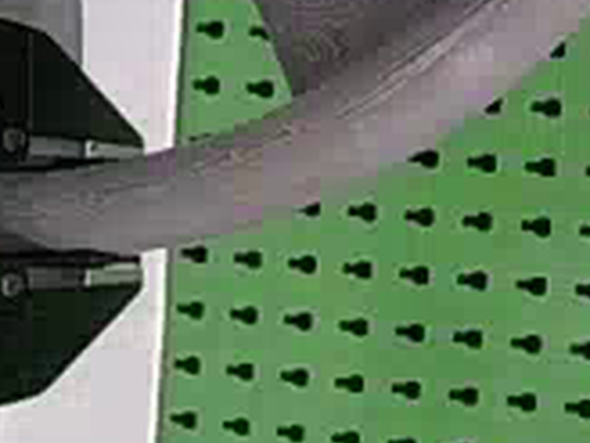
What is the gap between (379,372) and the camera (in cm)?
67.7

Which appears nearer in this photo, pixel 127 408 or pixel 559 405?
pixel 559 405

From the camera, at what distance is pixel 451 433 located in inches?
25.93

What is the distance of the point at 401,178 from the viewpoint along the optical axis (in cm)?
66.6

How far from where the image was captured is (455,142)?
0.650 m

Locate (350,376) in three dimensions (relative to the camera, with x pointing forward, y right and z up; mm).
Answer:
(691, 51, -137)

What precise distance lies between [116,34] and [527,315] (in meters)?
0.400

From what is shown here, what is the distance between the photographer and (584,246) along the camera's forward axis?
2.027ft

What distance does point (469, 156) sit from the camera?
0.647m

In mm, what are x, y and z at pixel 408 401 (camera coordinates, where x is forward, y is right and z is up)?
(670, 99, -156)

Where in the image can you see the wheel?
(444, 73)

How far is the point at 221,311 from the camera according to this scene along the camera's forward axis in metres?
0.721

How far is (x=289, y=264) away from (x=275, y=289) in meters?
0.026

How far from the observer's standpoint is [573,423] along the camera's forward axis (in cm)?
62.5

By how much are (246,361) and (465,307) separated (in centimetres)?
20.3

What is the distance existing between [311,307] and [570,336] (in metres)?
0.226

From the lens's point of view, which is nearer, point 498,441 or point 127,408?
point 498,441
